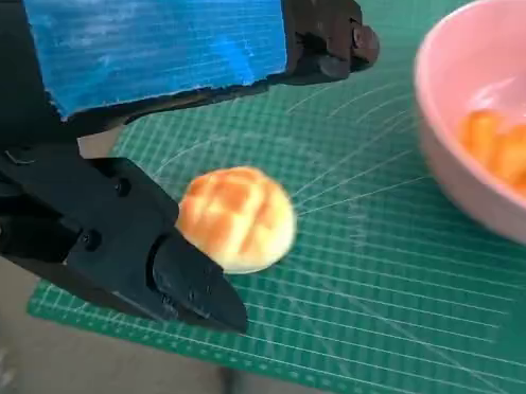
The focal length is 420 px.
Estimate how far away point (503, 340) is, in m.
0.255
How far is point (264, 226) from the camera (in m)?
0.267
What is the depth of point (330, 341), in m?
0.258
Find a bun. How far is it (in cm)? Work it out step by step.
Pixel: (238, 219)
Edge pixels: (195, 179), (284, 256)
Size in the image = √((284 - 195)² + (256 - 179)²) = 118 px
Physical size ≈ 7.8 cm
Distance = focal length × physical size / size in the image = 420 × 7.8 / 118 = 27.8 cm
